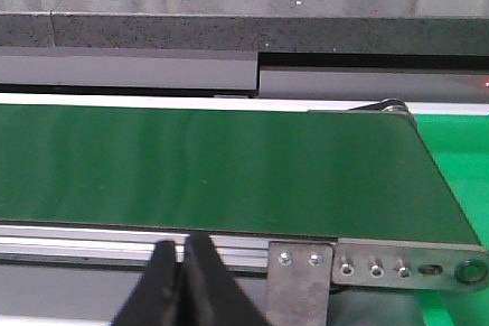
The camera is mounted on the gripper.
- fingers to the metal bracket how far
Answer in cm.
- 18.4 cm
